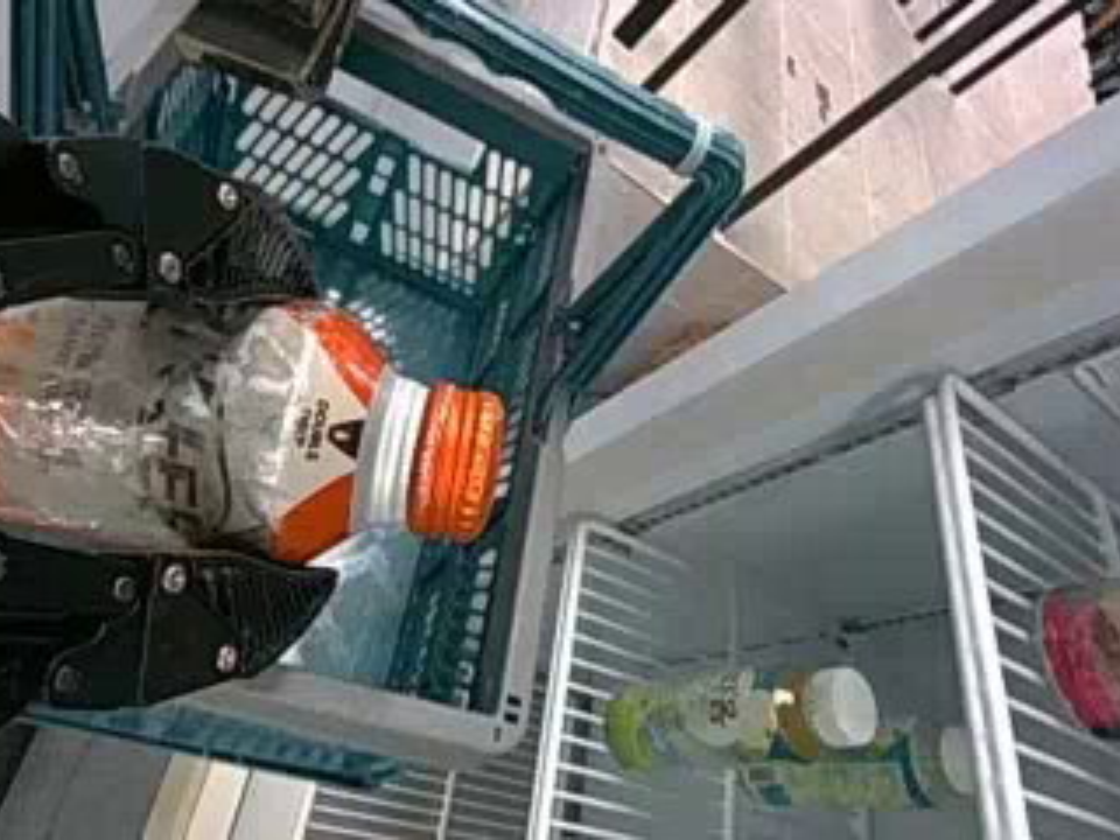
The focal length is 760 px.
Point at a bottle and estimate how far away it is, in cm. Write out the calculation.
Pixel: (726, 719)
Endpoints: (735, 669), (746, 762)
Apparent size = √((746 − 735)² + (762 − 669)²) = 94 px
Physical size ≈ 5.2 cm
Depth = focal length × physical size / apparent size = 760 × 5.2 / 94 = 42.0 cm
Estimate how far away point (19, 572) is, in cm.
10.7
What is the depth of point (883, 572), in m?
0.603
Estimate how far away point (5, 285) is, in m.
0.112
